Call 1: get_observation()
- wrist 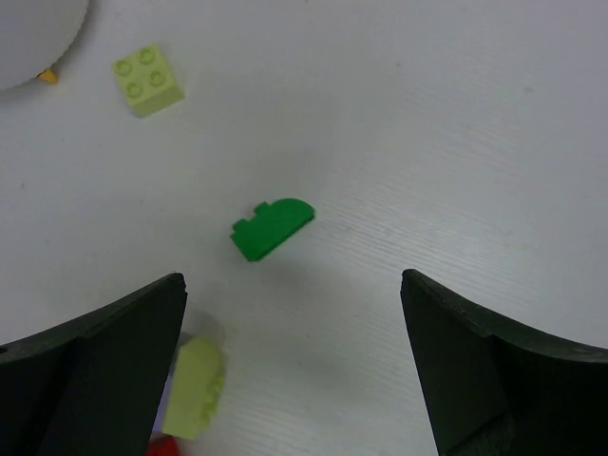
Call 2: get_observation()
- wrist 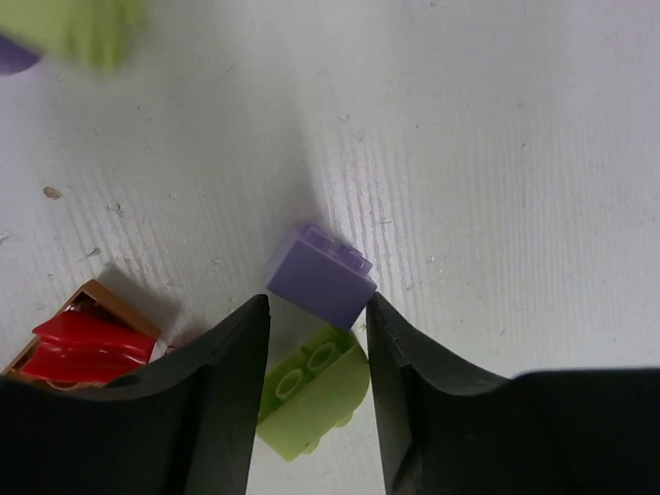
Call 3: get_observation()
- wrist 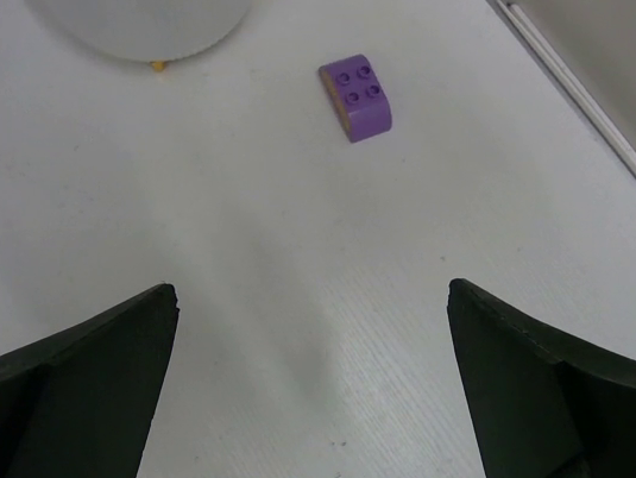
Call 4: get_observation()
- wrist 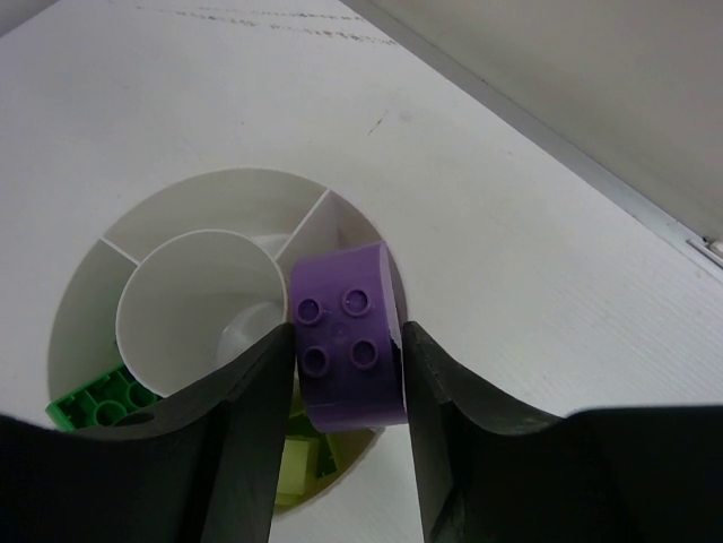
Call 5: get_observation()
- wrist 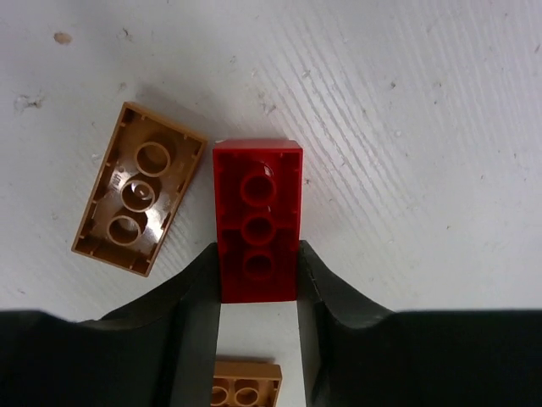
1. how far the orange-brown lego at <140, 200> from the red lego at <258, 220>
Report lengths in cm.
approx. 4.8 cm
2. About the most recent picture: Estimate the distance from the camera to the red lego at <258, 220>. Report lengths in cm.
approx. 13.0 cm
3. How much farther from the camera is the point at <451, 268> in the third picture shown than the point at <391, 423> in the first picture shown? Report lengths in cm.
9.3 cm
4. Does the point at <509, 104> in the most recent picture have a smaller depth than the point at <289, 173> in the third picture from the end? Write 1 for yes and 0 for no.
1
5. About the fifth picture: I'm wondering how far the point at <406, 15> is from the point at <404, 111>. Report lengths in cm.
approx. 3.6 cm
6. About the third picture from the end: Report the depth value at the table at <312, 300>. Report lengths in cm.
approx. 31.3 cm
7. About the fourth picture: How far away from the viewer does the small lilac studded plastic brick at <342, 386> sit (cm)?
approx. 13.7 cm
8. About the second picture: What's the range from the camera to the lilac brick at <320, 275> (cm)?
approx. 13.2 cm
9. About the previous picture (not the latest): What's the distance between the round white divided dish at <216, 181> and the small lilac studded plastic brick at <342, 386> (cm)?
approx. 11.8 cm
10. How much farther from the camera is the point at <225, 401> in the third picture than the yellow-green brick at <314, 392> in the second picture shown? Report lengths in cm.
15.9 cm
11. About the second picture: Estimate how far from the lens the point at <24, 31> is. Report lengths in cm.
approx. 13.0 cm
